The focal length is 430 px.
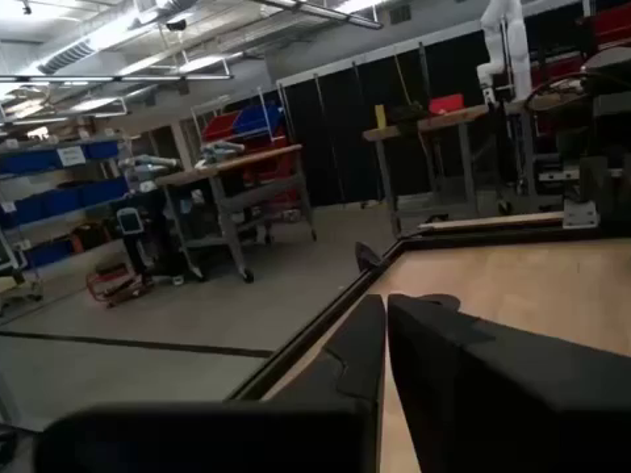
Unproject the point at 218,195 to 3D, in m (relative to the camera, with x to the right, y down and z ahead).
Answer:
(-0.760, -0.329, 3.470)

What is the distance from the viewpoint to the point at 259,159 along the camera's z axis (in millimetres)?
4103

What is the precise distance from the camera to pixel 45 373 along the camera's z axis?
271.8cm

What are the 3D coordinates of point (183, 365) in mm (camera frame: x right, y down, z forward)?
(-714, 706, 2374)

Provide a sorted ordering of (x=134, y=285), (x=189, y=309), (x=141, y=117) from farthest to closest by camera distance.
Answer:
(x=141, y=117)
(x=134, y=285)
(x=189, y=309)

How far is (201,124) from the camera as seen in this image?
5.412 meters

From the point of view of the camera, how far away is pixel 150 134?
529.2 cm

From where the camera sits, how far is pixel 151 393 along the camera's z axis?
216.3cm

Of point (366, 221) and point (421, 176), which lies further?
point (366, 221)

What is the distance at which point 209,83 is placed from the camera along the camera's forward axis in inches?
224.44

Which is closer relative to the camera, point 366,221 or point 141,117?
point 366,221

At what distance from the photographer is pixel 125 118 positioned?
549.4cm

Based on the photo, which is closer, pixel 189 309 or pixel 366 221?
pixel 189 309

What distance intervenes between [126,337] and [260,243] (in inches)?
72.73

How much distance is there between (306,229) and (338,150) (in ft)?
3.188

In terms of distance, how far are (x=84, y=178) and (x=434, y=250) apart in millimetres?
4949

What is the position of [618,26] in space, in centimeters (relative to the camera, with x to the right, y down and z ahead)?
(214.0, -148.4, 282.1)

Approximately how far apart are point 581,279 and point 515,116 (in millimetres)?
2294

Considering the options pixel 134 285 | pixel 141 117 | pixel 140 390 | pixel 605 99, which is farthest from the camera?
pixel 141 117

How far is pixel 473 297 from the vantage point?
0.546m

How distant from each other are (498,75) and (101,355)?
9.840 feet

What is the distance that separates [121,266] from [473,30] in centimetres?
373.8

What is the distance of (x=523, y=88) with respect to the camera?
2.388 metres
